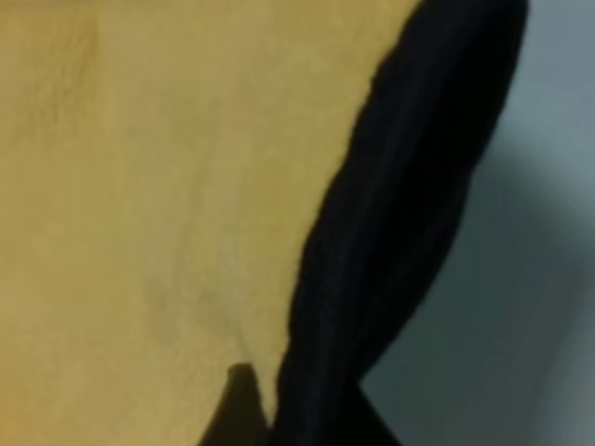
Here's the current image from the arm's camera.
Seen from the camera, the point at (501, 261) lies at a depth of nineteen centimetres.
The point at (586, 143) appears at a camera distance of nineteen centimetres.
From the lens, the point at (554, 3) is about twenty centimetres away.
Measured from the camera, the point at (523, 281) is nineteen centimetres away.
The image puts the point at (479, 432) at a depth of nineteen centimetres.
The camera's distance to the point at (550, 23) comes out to twenty centimetres.
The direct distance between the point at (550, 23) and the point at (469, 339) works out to eight centimetres.
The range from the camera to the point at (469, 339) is nineteen centimetres.
